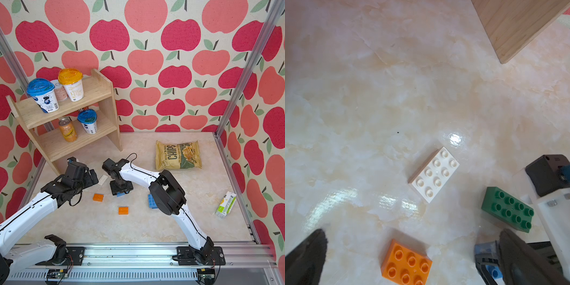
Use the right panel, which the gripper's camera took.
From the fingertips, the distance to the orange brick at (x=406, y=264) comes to 5.0 in.
